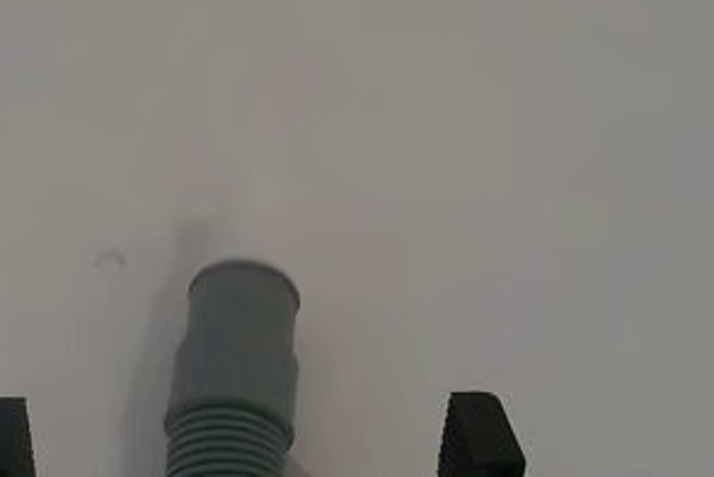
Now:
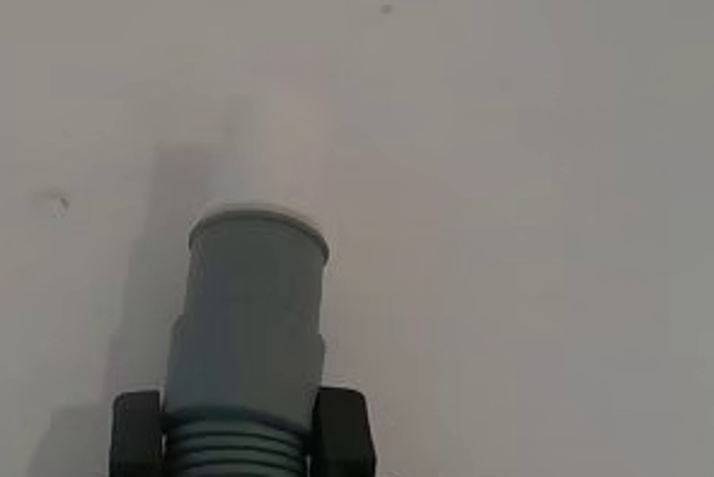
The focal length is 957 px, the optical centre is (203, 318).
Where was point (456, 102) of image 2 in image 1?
[438, 192]
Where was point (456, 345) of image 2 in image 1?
[431, 382]
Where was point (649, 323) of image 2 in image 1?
[595, 367]
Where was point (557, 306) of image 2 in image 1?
[518, 353]
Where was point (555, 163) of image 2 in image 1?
[519, 240]
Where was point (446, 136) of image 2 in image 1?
[429, 219]
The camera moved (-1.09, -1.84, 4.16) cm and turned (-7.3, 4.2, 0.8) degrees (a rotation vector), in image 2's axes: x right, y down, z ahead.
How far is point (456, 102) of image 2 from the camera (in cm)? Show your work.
Match in image 1: (438, 192)
Lens distortion: small
With the camera's turn undone = (438, 192) rotated by (7.3, -4.2, -0.8) degrees = (367, 65)
Parallax in x = 367 − 456 = -89 px
Pixels from centre = 367 − 203 = 164 px
Depth = (focal length × move right − pixels from centre × move ahead) / parallax = (957 × (-1.09) − 164 × 4.16) / (-89) = (-1043.13 − 682.24) / (-89) = -1725.37 / (-89) = 19.4 cm
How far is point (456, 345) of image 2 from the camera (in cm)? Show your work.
Match in image 1: (431, 382)
Lens distortion: small
With the camera's turn undone = (431, 382) rotated by (7.3, -4.2, -0.8) degrees = (358, 257)
Parallax in x = 358 − 456 = -98 px
Pixels from centre = 358 − 203 = 155 px
Depth = (focal length × move right − pixels from centre × move ahead) / parallax = (957 × (-1.09) − 155 × 4.16) / (-98) = (-1043.13 − 644.8) / (-98) = -1687.93 / (-98) = 17.2 cm
